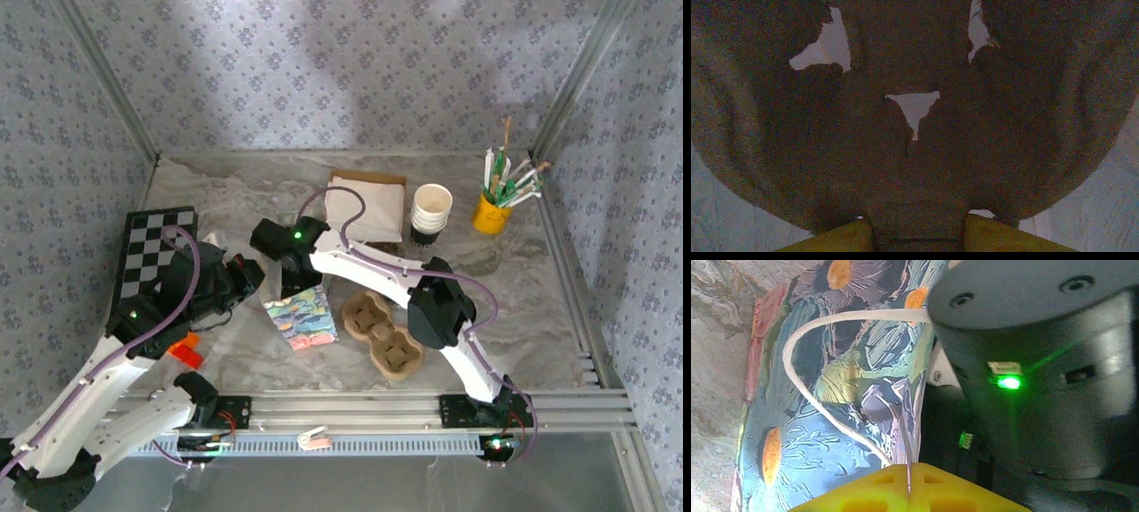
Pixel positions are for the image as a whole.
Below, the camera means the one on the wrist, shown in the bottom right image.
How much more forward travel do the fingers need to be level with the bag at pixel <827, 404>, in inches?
3.1
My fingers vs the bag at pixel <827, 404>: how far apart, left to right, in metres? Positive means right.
-0.044
